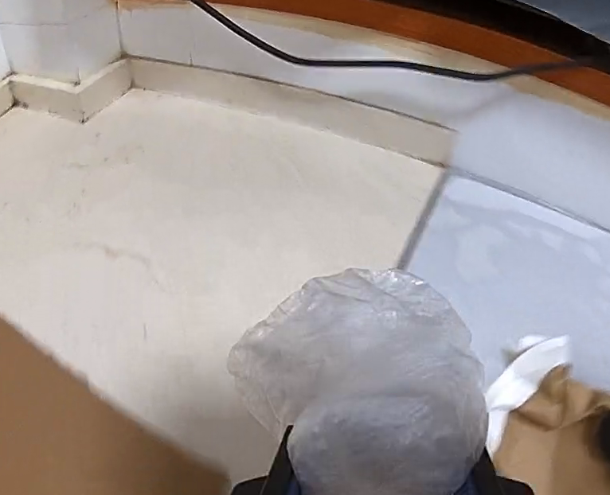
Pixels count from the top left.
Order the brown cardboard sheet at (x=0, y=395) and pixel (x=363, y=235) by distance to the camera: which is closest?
brown cardboard sheet at (x=0, y=395)

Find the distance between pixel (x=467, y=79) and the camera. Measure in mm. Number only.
371

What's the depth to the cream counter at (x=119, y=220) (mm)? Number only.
360

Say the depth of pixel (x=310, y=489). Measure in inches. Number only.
4.2

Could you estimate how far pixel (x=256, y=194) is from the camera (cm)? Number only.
38.0

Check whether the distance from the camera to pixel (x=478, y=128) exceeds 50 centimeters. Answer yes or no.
No.

